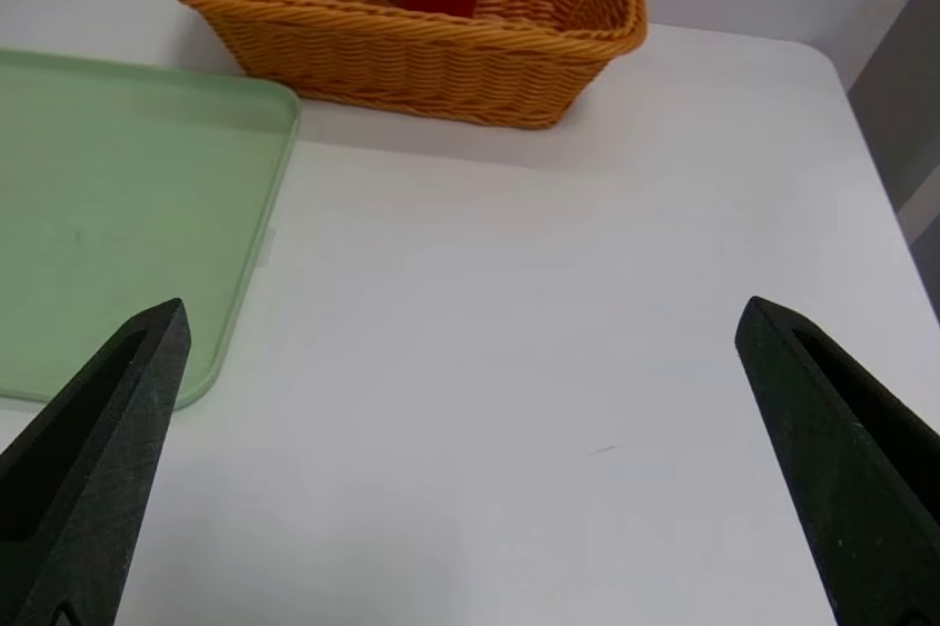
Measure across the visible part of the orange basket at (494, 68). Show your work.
Actual span ~ 26.0 cm
Opposite edges: (220, 38), (643, 38)
Span in pixels = 643 - 220 = 423 px
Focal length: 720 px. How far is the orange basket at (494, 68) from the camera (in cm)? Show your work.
Distance = focal length * actual span / span in pixels = 720 * 26.0 / 423 = 44.3 cm
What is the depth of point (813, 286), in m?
0.43
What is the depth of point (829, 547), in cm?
9.2
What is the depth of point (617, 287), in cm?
42.1
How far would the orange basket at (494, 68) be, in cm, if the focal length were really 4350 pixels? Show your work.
Distance = focal length * actual span / span in pixels = 4350 * 26.0 / 423 = 267.4 cm
